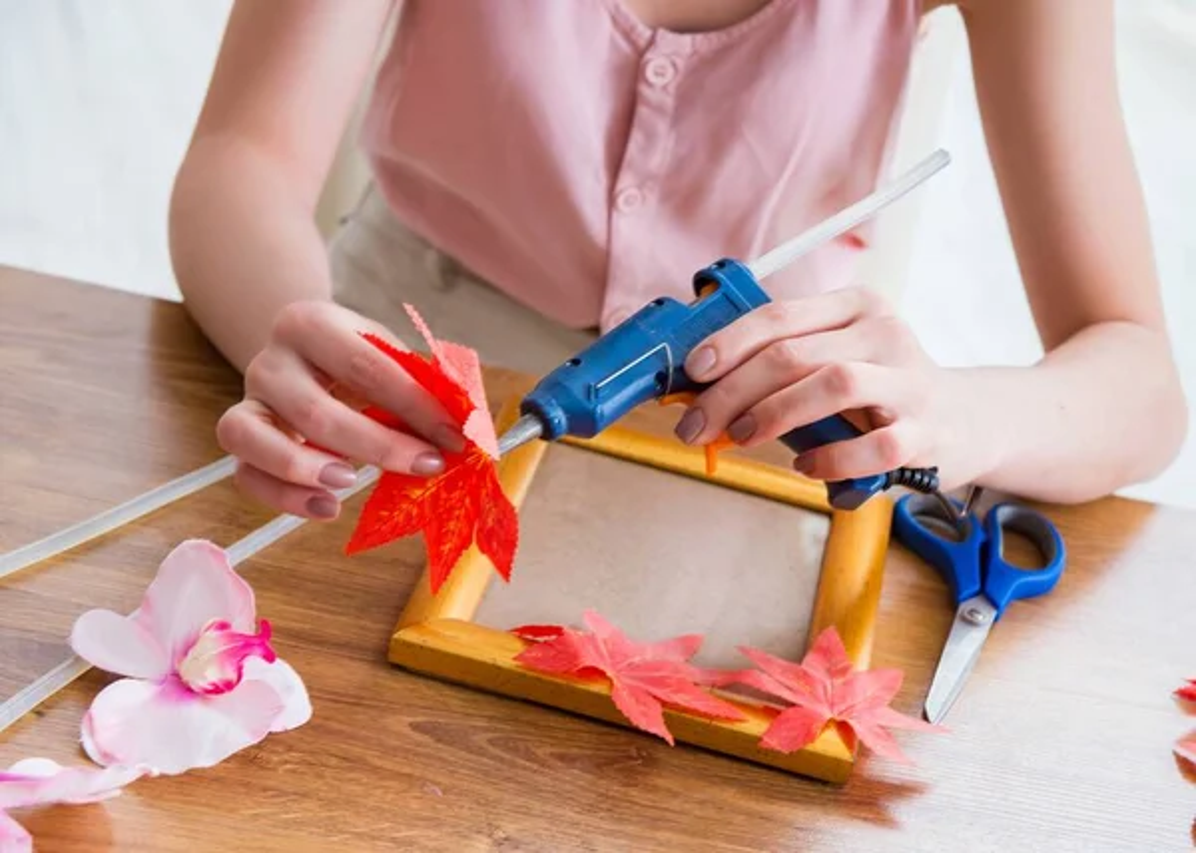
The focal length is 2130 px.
Prompt: Depth ordering question: the scissors at 975,574 in front of pixel 284,712 relative to the camera? (yes/no)
Response: No

Prompt: Depth ordering question: the red maple leaf at 461,477 in front of pixel 1097,297 relative to the camera? (yes/no)
Response: Yes

Prompt: Depth ordering question: the wooden picture frame at 497,650 in front of pixel 740,166 relative to the camera? (yes/no)
Response: Yes

Prompt: Depth ordering question: the blue glue gun at 678,335 in front of pixel 714,172 relative to the camera? (yes/no)
Response: Yes

Prompt: How long would a straight line from the red maple leaf at 461,477 to the blue glue gun at 678,335 be, in inches? Tell me briefly.
Response: Best guess: 4.5 inches.

